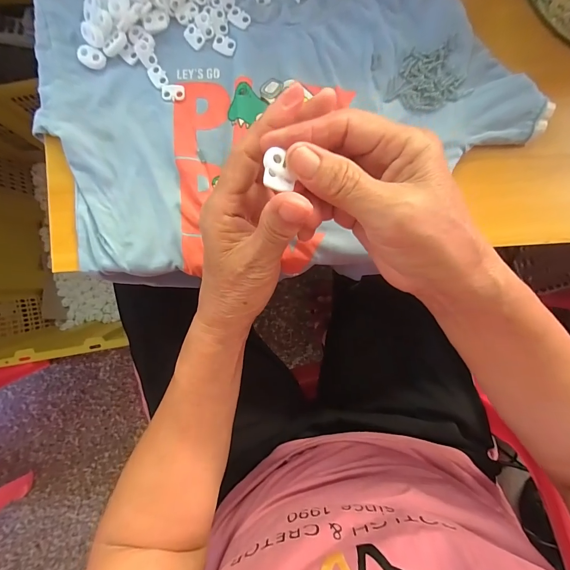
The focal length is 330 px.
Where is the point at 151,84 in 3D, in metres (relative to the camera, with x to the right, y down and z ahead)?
(-0.111, -0.166, 0.262)

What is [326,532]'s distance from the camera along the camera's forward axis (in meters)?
0.237

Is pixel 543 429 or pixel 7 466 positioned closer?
pixel 543 429

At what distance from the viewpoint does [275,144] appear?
0.575 feet

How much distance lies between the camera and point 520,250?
0.499 metres

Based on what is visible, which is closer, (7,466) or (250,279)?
(250,279)

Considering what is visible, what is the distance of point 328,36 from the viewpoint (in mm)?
267

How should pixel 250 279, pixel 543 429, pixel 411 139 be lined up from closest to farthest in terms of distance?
1. pixel 411 139
2. pixel 250 279
3. pixel 543 429

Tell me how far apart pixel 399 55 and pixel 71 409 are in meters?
0.944

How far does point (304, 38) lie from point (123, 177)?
188mm

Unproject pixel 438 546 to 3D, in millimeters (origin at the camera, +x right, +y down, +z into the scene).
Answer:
(92, 158, 209)

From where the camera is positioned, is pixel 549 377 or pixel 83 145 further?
pixel 83 145

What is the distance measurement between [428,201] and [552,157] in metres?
0.215

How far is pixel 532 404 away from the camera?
0.803 ft

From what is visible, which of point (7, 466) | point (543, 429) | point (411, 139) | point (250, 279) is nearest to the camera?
point (411, 139)

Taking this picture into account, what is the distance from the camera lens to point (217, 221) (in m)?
0.199

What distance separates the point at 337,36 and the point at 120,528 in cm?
43.0

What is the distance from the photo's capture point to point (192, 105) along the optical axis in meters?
0.266

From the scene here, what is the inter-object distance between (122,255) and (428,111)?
0.277m

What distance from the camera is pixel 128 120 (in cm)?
26.1

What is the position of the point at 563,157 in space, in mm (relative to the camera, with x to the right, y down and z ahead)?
(240, -111, 295)

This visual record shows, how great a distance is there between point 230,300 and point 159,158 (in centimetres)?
13.7

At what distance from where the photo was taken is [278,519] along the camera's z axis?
265mm
